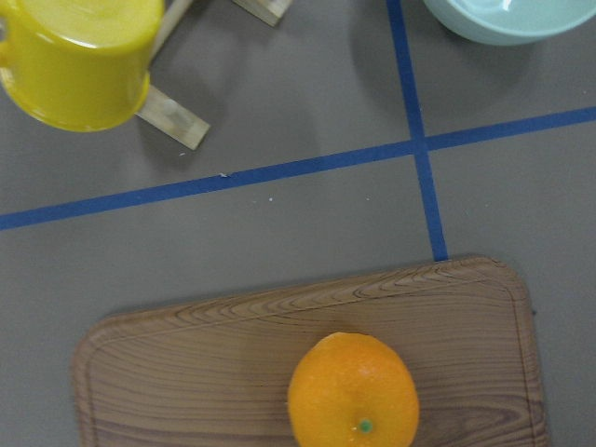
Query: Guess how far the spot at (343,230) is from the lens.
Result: 29.6 centimetres
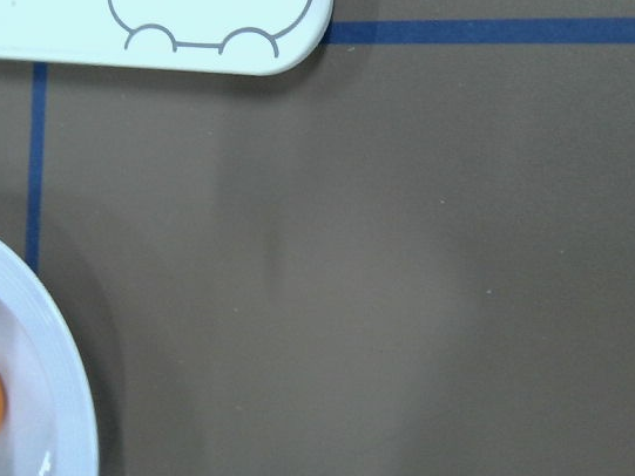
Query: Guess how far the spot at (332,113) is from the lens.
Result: 24.8 centimetres
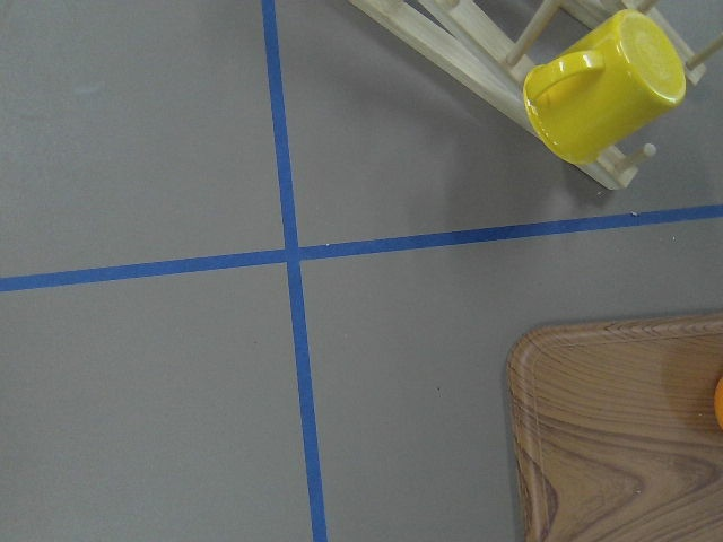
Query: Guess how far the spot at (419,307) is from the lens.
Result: 39.0 centimetres
